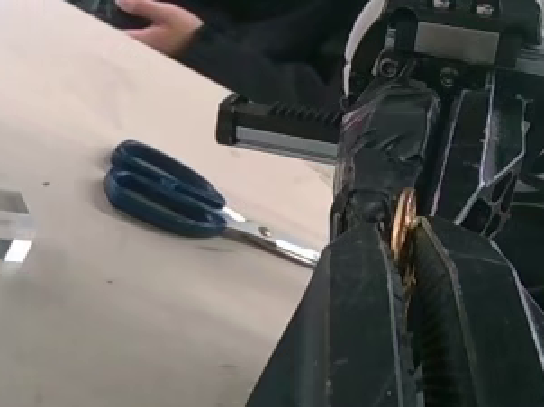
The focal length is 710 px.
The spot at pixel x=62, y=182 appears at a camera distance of 15.4 in.
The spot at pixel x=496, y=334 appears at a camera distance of 2.6 in.
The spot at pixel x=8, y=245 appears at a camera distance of 12.3 in.
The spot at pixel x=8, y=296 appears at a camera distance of 11.6 in.
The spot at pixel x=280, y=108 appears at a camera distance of 7.1 in.
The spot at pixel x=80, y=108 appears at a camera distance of 18.9 in.
